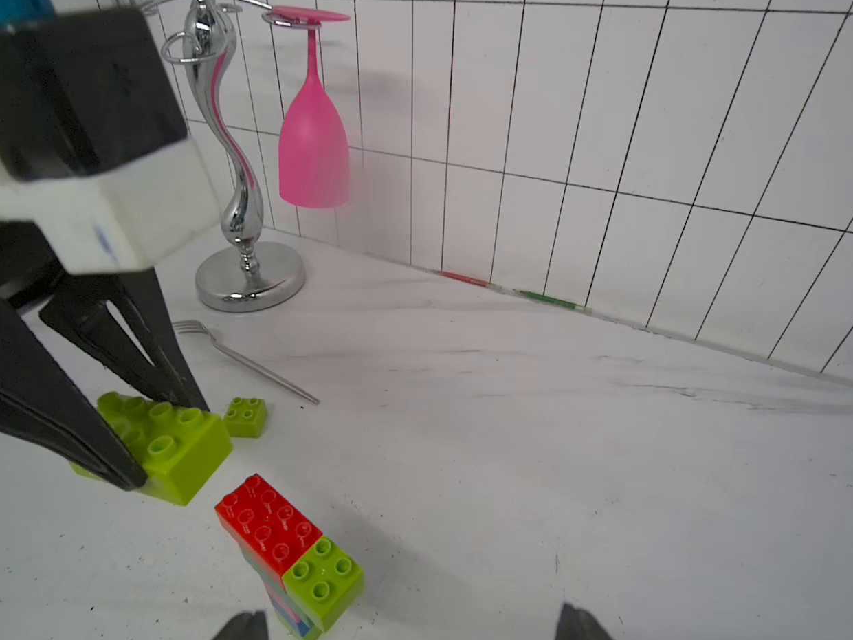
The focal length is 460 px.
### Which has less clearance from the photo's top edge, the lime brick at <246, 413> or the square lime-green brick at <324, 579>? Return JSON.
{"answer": "the lime brick"}

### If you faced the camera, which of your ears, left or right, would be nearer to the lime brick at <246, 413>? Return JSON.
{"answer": "right"}

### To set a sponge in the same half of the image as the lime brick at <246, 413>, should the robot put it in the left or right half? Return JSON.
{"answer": "left"}

